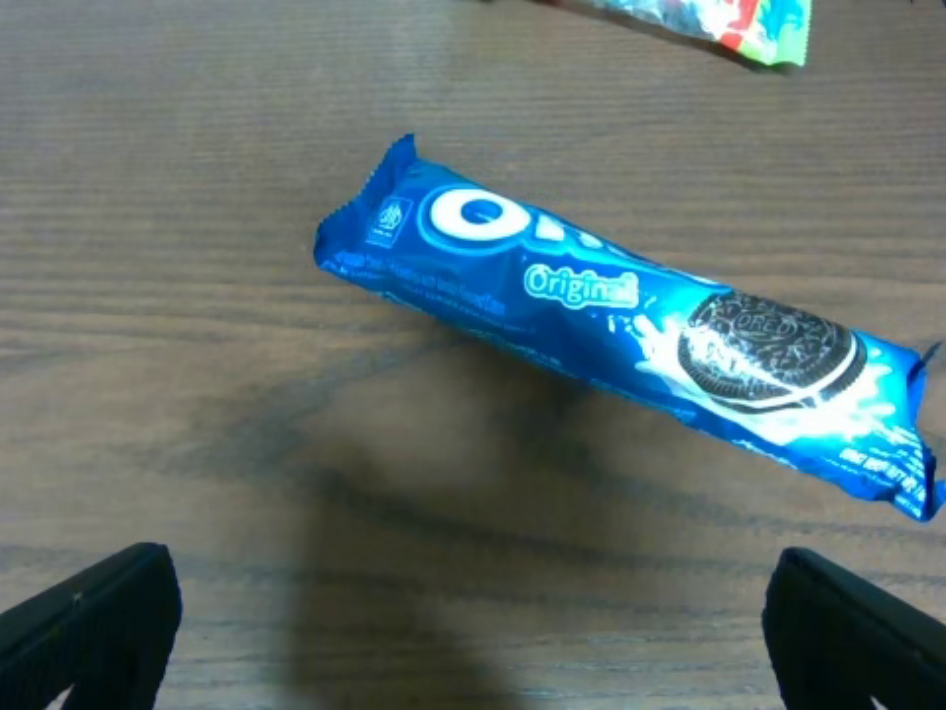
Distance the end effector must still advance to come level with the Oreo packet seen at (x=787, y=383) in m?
0.08
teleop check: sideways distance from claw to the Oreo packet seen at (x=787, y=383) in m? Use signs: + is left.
-0.08
